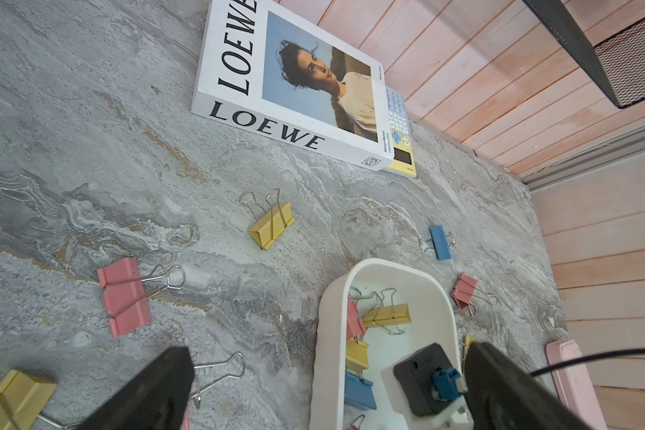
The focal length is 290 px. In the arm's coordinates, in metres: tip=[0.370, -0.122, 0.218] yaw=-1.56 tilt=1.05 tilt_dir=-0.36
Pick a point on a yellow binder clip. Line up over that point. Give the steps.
Yellow binder clip: at (267, 229)
Spot straight below the gripper: (199, 352)
Gap right in the picture ≈ 0.044 m
Gap up in the picture ≈ 0.106 m
Picture right, in the arm's axes = (cos(yaw), sin(yaw)) = (cos(-1.56), sin(-1.56)) = (0.011, -1.000)
Picture up, in the arm's axes = (-sin(yaw), cos(yaw)) = (1.000, 0.011)
Move = gap right × picture right + gap up × picture up = 0.044 × (0.011, -1.000) + 0.106 × (1.000, 0.011) = (0.106, -0.043) m
Goal = tip + move = (0.370, -0.122) + (0.106, -0.043) = (0.476, -0.165) m
Distance to move = √(0.106² + (-0.043)²) = 0.114 m
Lined up before moving (within 0.02 m)? 0.114 ≥ 0.02, so no
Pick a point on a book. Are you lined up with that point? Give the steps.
Book: at (288, 82)
Spot straight below the gripper: (199, 352)
Gap right in the picture ≈ 0.041 m
Gap up in the picture ≈ 0.271 m
Picture right, in the arm's axes = (cos(yaw), sin(yaw)) = (cos(-1.56), sin(-1.56)) = (0.011, -1.000)
Picture up, in the arm's axes = (-sin(yaw), cos(yaw)) = (1.000, 0.011)
Move = gap right × picture right + gap up × picture up = 0.041 × (0.011, -1.000) + 0.271 × (1.000, 0.011) = (0.271, -0.038) m
Goal = tip + move = (0.370, -0.122) + (0.271, -0.038) = (0.641, -0.160) m
Distance to move = √(0.271² + (-0.038)²) = 0.274 m
Lined up (within 0.02 m)? 0.274 ≥ 0.02, so no
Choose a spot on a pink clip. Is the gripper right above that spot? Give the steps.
Pink clip: at (467, 283)
Spot straight below the gripper: (199, 352)
Gap right in the picture ≈ 0.377 m
Gap up in the picture ≈ 0.087 m
Picture right, in the arm's axes = (cos(yaw), sin(yaw)) = (cos(-1.56), sin(-1.56)) = (0.011, -1.000)
Picture up, in the arm's axes = (-sin(yaw), cos(yaw)) = (1.000, 0.011)
Move = gap right × picture right + gap up × picture up = 0.377 × (0.011, -1.000) + 0.087 × (1.000, 0.011) = (0.091, -0.376) m
Goal = tip + move = (0.370, -0.122) + (0.091, -0.376) = (0.461, -0.498) m
Distance to move = √(0.091² + (-0.376)²) = 0.387 m
Lined up (within 0.02 m)? 0.387 ≥ 0.02, so no
